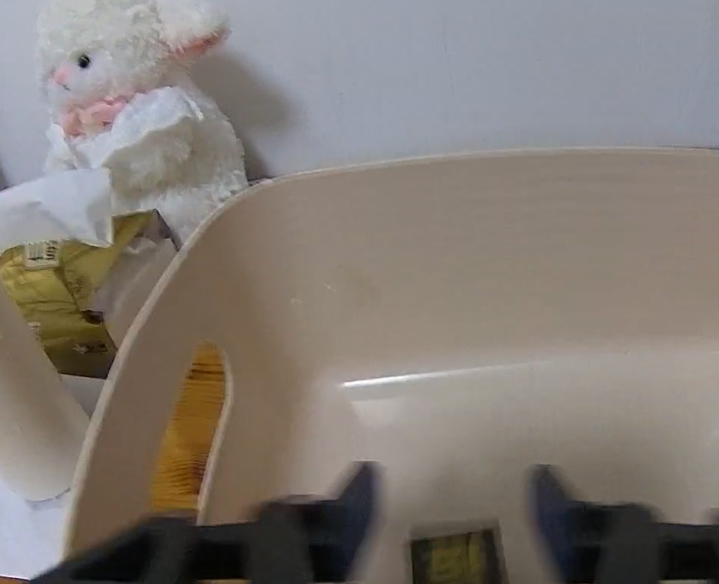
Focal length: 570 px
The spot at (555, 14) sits 0.41 meters from the camera.
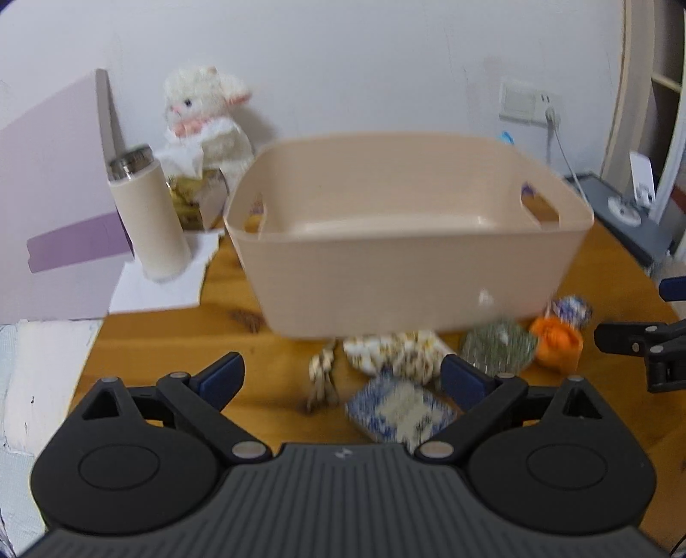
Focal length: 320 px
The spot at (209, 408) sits 0.07 meters from the camera.
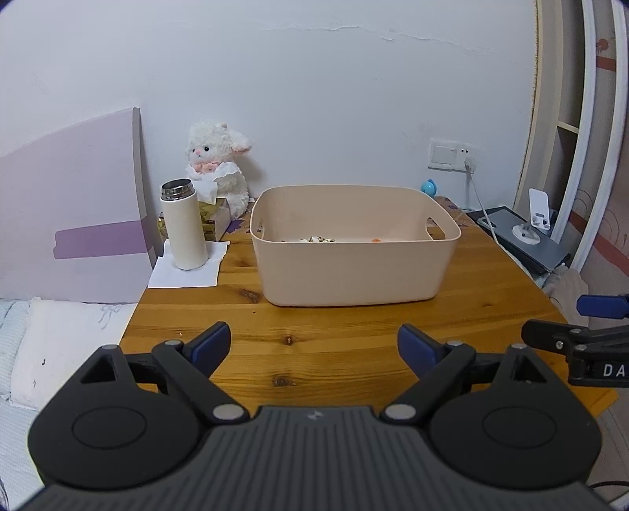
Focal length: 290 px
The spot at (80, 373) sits 0.06 meters from the camera.
